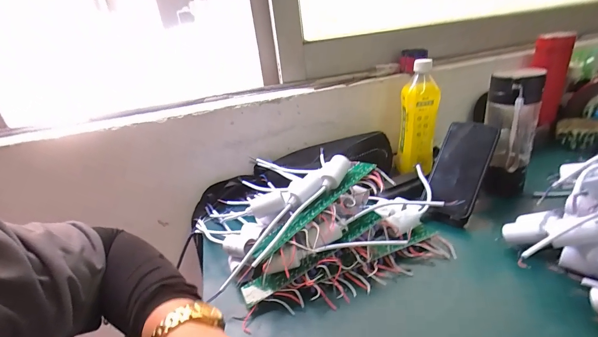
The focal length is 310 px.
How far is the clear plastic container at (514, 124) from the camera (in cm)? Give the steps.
Edges: (519, 69), (497, 196)
True span ≈ 20.4 cm
Span in pixels = sqrt((519 - 497)^2 + (196 - 69)^2) = 129 px
Depth = focal length * true span / span in pixels = 310 * 20.4 / 129 = 49.0 cm
